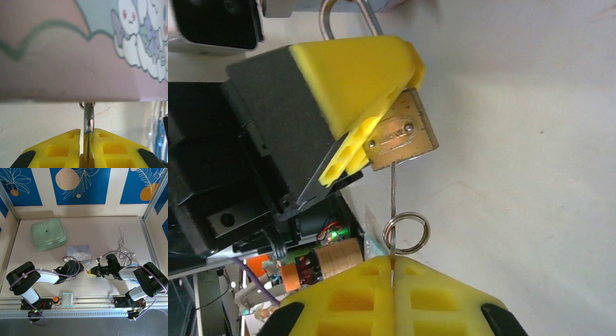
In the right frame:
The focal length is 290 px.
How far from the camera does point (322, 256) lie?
1.077 ft

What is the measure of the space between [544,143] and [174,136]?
0.13 m

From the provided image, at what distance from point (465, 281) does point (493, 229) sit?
46 millimetres

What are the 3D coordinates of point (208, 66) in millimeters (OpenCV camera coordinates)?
(-90, -50, 139)

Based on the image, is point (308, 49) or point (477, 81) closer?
point (308, 49)

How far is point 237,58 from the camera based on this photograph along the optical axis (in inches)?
6.04

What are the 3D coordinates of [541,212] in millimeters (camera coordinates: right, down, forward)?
(52, 16, 101)

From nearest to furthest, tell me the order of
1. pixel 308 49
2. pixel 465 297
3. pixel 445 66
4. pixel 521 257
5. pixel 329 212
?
1. pixel 465 297
2. pixel 308 49
3. pixel 521 257
4. pixel 445 66
5. pixel 329 212

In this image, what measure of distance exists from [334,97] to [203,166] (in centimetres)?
6.1

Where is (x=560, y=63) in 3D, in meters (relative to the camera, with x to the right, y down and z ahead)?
(0.049, -0.031, 0.084)

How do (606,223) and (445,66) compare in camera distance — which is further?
(445,66)

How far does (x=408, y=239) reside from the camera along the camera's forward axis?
0.22 metres

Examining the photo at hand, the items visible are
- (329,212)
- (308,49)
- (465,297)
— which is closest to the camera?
(465,297)

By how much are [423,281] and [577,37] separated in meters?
0.08

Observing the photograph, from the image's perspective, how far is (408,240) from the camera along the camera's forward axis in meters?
0.22

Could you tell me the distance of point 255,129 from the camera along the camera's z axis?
118mm

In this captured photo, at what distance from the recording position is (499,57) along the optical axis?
4.13 inches

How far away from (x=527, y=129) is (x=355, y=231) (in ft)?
1.04

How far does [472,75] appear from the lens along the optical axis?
120mm

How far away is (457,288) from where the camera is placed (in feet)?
0.23

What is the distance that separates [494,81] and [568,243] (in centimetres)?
6.2

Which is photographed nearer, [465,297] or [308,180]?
[465,297]

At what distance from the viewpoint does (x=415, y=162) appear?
7.32 inches
